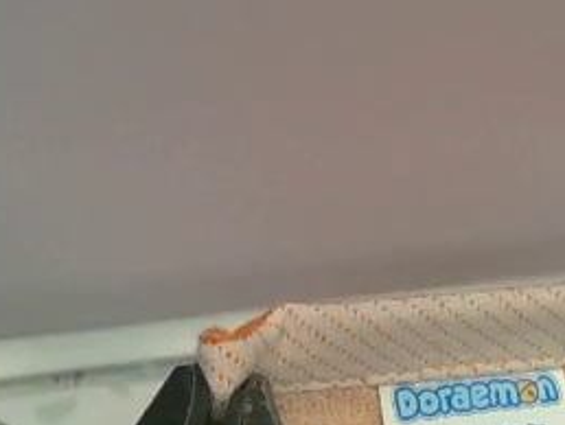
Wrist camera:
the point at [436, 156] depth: 14 inches
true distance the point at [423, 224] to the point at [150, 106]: 7 inches
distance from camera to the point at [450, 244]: 17 inches
